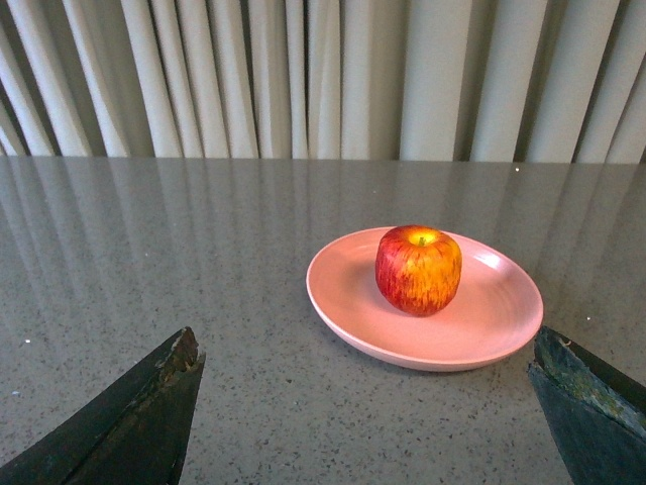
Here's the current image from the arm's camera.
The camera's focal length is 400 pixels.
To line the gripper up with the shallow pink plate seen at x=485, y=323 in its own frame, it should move 0.125 m to the right and 0.149 m down.
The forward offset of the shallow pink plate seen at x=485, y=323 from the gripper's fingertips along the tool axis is 0.177 m.
